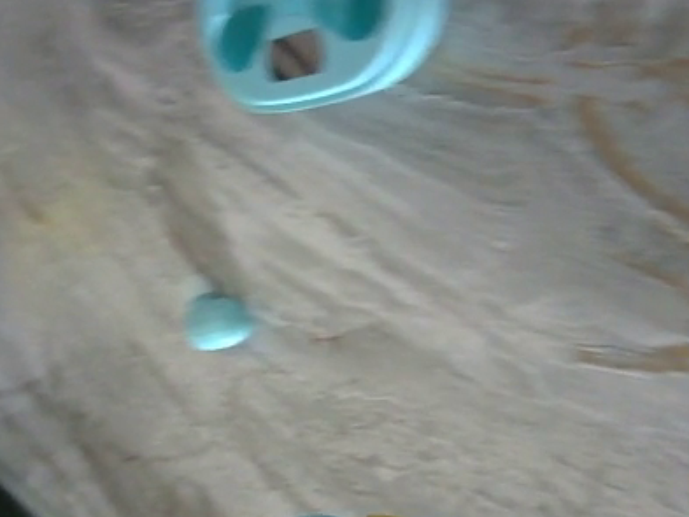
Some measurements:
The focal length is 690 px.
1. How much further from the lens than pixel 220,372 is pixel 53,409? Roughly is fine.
91mm
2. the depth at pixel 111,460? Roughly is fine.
285mm
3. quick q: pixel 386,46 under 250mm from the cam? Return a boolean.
true
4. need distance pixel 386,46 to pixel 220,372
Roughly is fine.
127mm
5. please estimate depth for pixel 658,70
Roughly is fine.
119mm
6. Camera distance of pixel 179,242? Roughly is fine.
214mm
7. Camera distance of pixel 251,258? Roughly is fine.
195mm
